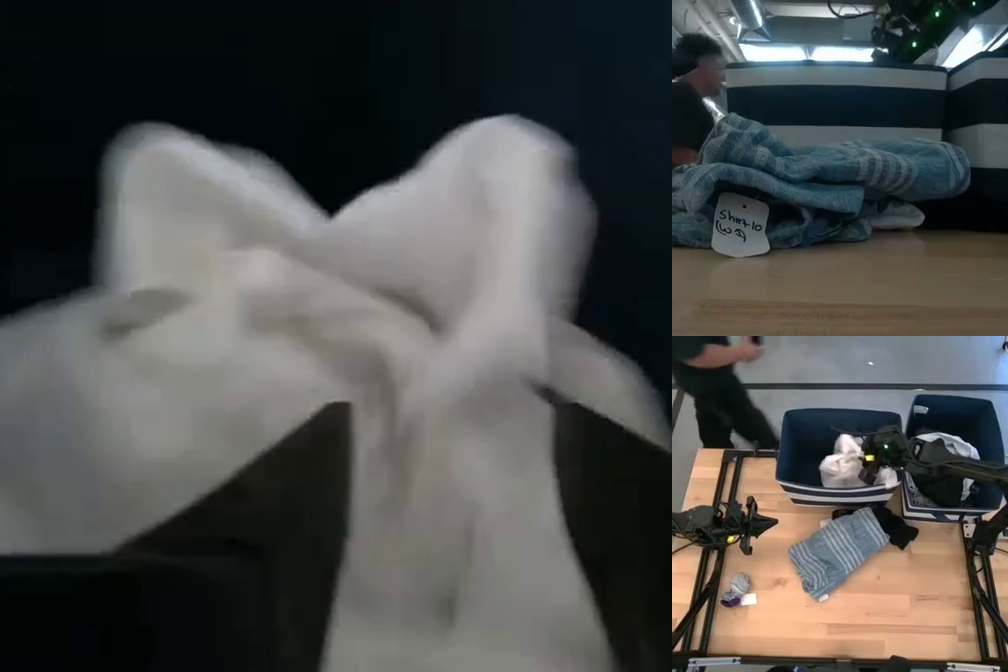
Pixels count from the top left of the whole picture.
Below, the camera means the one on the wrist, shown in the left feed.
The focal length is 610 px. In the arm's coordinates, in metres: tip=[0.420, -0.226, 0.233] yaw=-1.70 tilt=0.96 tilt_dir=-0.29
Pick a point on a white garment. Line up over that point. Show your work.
White garment: at (361, 373)
Spot straight below the gripper: (414, 493)
Gap right in the picture ≈ -0.014 m
Gap up in the picture ≈ 0.026 m
Picture right, in the arm's axes = (cos(yaw), sin(yaw)) = (cos(-1.70), sin(-1.70)) = (-0.129, -0.992)
Picture up, in the arm's axes = (-sin(yaw), cos(yaw)) = (0.992, -0.129)
Move = gap right × picture right + gap up × picture up = -0.014 × (-0.129, -0.992) + 0.026 × (0.992, -0.129) = (0.028, 0.011) m
Target = tip + move = (0.420, -0.226) + (0.028, 0.011) = (0.448, -0.215) m
Distance to move = √(0.028² + 0.011²) = 0.030 m
Lined up before moving (within 0.02 m)? 0.030 ≥ 0.02, so no
